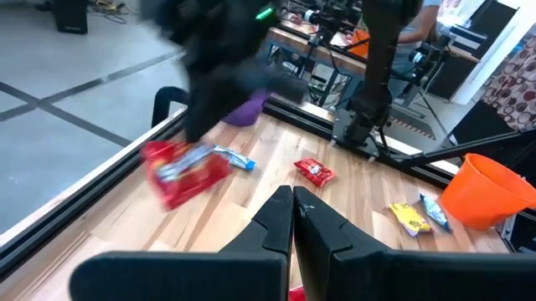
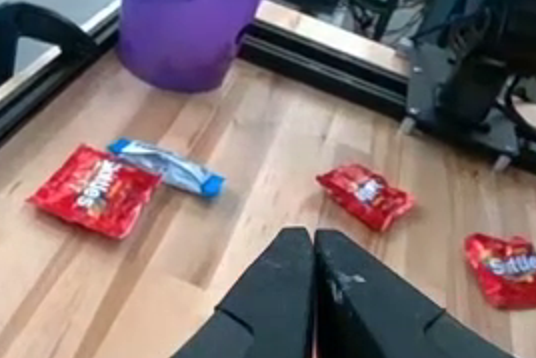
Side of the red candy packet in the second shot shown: left.
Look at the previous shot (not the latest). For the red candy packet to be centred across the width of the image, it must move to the right.
